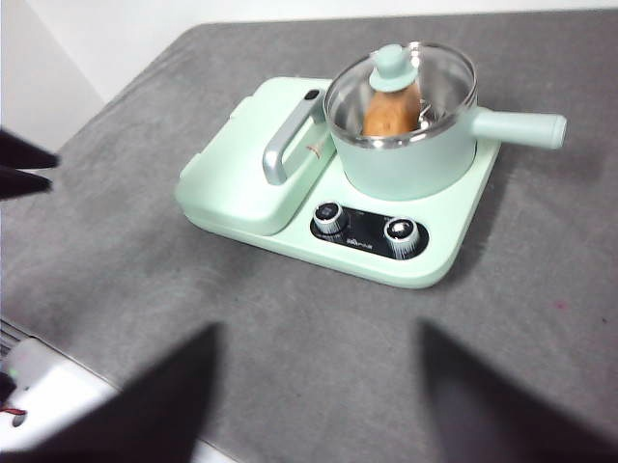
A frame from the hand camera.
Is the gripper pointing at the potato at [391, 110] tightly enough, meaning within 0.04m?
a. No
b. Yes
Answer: a
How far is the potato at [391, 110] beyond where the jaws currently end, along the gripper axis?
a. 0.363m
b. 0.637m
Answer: a
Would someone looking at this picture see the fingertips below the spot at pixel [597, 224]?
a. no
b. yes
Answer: b
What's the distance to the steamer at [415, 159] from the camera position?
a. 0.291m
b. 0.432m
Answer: b
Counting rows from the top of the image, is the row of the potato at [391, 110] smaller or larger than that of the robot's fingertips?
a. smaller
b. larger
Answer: a
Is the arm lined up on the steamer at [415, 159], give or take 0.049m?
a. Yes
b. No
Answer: b
